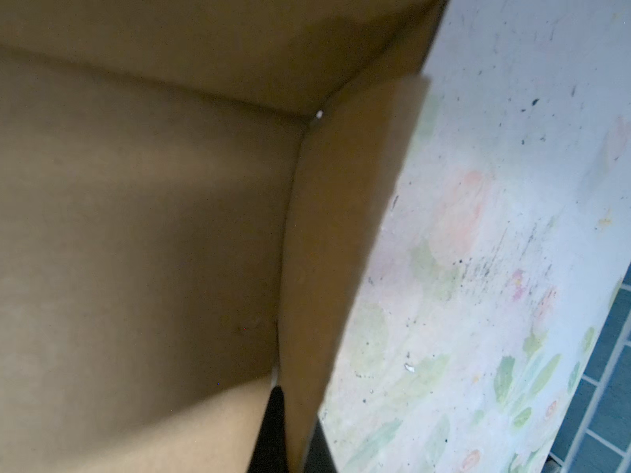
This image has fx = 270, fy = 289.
(1) From the gripper's perspective, how far above or below its aim is the paper box at pixel 86,246 (metres)? Number only. Count up as positive.
Solution: 0.06
(2) How far away does the paper box at pixel 86,246 sit from the point where this was shot (metres)? Number only.
Solution: 0.07
(3) Can you see if the paper box at pixel 86,246 is left of the fingertips? (Y/N)
Solution: Y
